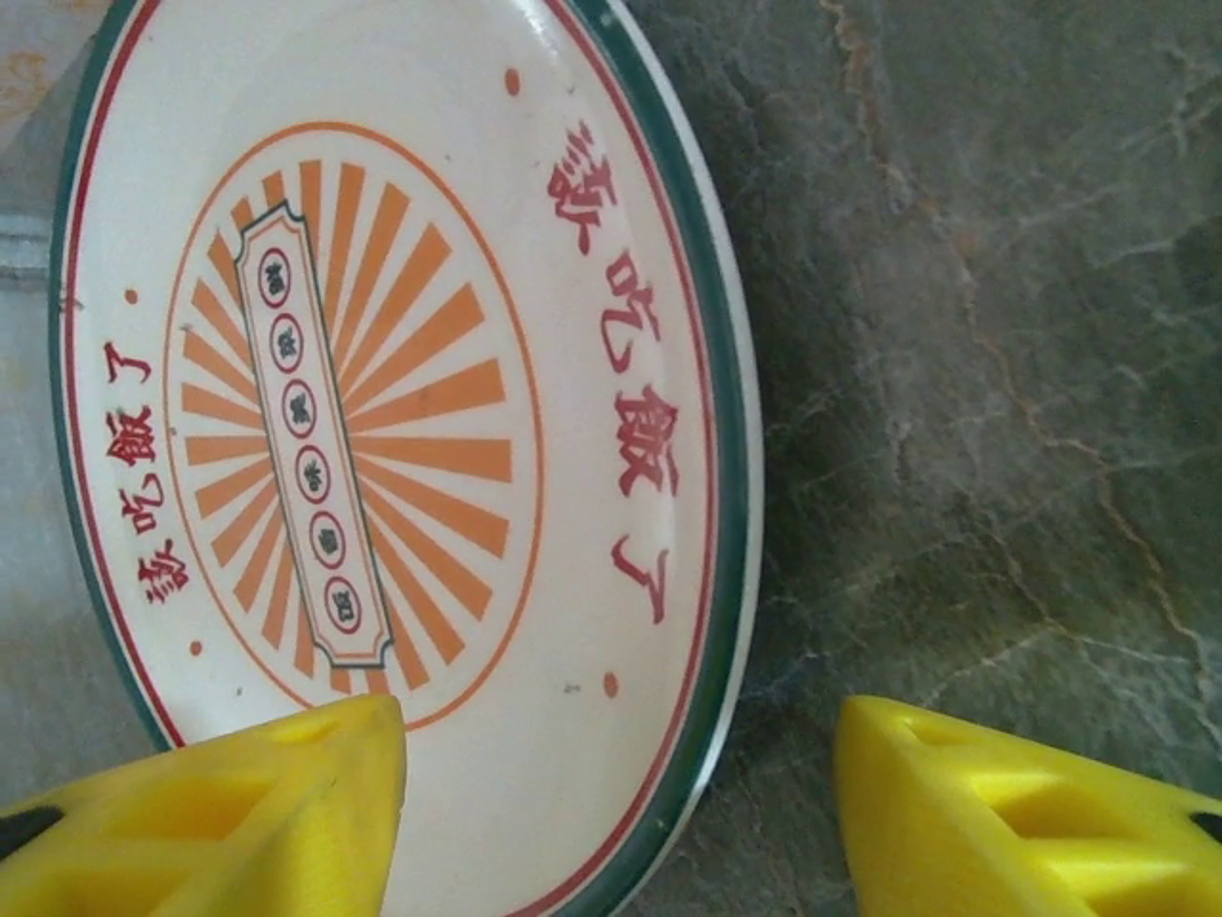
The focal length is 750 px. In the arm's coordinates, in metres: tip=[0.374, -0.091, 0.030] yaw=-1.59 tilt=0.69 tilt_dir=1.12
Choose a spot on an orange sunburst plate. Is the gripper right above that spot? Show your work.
Orange sunburst plate: pixel (403, 438)
Where the gripper would land: (628, 728)
Gap right in the picture ≈ -0.053 m
Gap up in the picture ≈ 0.031 m
Picture right, in the arm's axes = (cos(yaw), sin(yaw)) = (cos(-1.59), sin(-1.59)) = (-0.019, -1.000)
Picture up, in the arm's axes = (-sin(yaw), cos(yaw)) = (1.000, -0.019)
Move = gap right × picture right + gap up × picture up = -0.053 × (-0.019, -1.000) + 0.031 × (1.000, -0.019) = (0.032, 0.052) m
New position = tip + move = (0.374, -0.091) + (0.032, 0.052) = (0.406, -0.039) m
Length of the move = √(0.032² + 0.052²) = 0.061 m
Lined up (within 0.02 m)? 0.061 ≥ 0.02, so no
